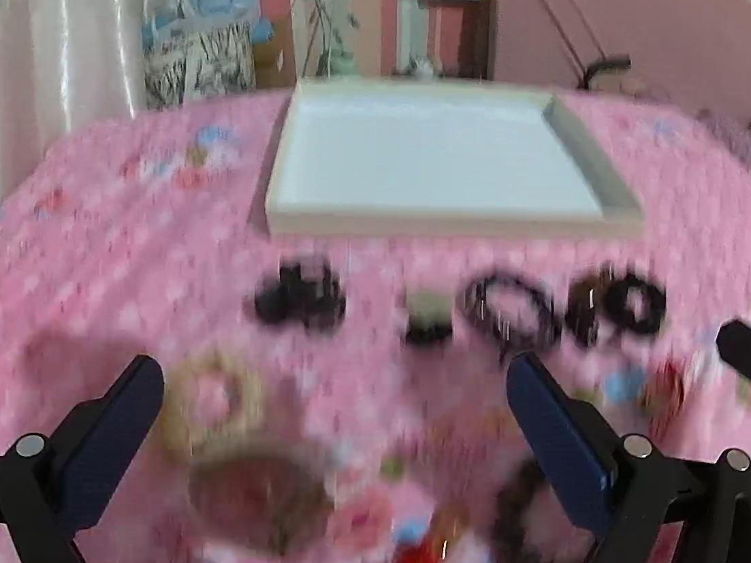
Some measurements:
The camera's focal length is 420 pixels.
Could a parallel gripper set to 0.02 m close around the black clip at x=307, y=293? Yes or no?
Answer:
No.
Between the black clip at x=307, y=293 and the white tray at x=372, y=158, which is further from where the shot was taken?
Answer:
white tray
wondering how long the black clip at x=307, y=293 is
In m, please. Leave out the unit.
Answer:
0.055
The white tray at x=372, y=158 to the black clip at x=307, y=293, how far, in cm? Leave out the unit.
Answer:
19.6
